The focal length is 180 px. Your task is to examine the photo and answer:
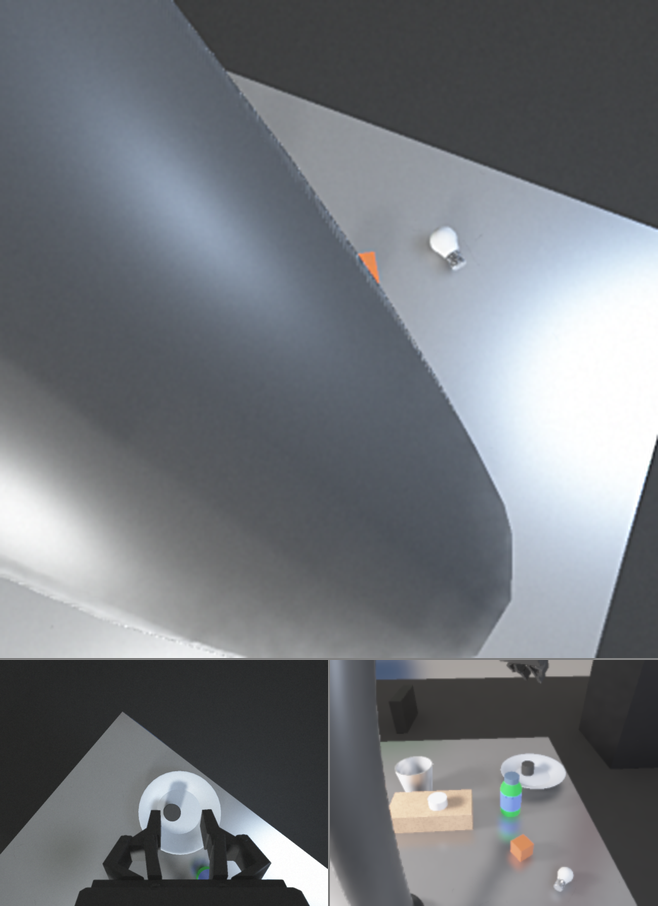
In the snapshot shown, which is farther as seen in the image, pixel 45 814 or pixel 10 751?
pixel 10 751

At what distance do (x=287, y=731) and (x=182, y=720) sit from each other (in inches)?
27.66

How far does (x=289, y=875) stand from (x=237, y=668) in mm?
1331

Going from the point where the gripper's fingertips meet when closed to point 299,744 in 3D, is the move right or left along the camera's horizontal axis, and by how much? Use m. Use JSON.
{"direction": "right", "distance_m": 0.878}

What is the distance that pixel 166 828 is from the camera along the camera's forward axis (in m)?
0.375

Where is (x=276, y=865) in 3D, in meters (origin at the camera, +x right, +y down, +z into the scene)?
(0.232, 0.170, 0.378)

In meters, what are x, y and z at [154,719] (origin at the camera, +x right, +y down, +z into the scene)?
(-0.062, -0.413, 1.199)

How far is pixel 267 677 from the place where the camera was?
1255 millimetres

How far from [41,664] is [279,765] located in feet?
5.566

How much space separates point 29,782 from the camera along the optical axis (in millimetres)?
1133

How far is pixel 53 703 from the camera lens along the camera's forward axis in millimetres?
1189

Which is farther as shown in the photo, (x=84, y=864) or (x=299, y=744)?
(x=299, y=744)

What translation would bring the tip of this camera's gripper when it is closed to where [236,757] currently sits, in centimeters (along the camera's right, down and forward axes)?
(45.7, -19.2, 104.4)

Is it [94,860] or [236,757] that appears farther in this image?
[236,757]

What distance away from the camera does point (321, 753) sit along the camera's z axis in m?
1.211

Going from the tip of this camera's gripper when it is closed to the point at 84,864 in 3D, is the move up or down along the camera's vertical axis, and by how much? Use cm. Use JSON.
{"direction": "down", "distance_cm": 13.5}

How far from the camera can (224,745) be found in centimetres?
119.6

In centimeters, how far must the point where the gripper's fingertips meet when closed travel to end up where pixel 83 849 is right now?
30.2

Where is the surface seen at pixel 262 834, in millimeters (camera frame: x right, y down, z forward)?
(206, 109, 383)

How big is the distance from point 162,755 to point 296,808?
3.834 ft

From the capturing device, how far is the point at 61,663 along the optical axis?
4.000ft

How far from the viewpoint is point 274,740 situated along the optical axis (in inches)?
47.63

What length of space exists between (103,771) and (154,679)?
1075 mm

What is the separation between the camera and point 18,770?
1.138 m

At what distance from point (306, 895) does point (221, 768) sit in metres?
0.872
